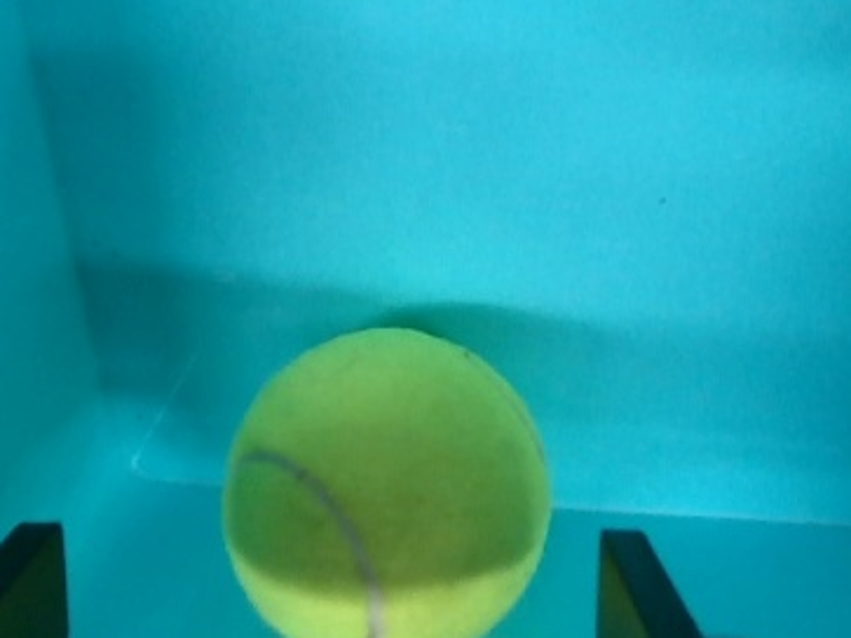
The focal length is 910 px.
<question>Based on the wrist camera image, which vertical direction must the end effector shift to point directly at the blue bin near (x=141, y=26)?</question>
<answer>up</answer>
<question>Distance and direction, both horizontal and vertical, from the gripper's aim to the tennis ball?</question>
<answer>right by 0.3 in, up by 0.3 in</answer>
<question>How much do the fingers need to go left or right to get in line with the blue bin?</question>
<answer>left by 1.6 in</answer>
<question>fingertips to the blue bin, forward component along the approach axis only?</question>
<answer>~1.2 in</answer>
